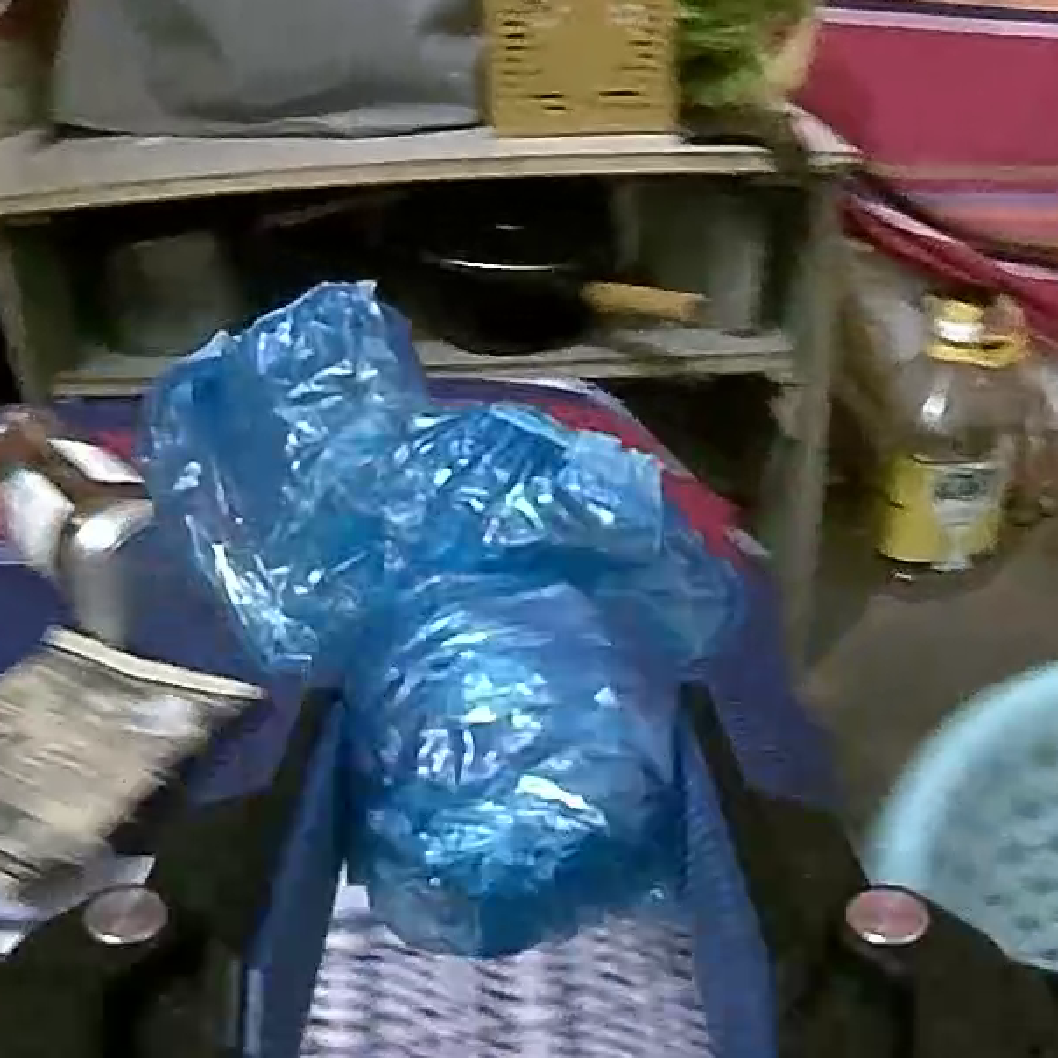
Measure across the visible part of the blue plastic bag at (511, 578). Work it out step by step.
Physical span ≈ 4.8 cm
Edges: (326, 676), (667, 497)
Apparent span = √((667 - 326)² + (676 - 497)²) = 385 px
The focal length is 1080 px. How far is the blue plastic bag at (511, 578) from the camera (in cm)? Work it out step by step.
Distance = focal length × physical span / apparent span = 1080 × 4.8 / 385 = 13.5 cm
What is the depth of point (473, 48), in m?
0.89
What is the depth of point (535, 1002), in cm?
24.5
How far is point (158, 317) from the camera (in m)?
1.01
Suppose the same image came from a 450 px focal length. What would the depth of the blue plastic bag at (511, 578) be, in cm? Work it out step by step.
Distance = focal length × physical span / apparent span = 450 × 4.8 / 385 = 5.6 cm
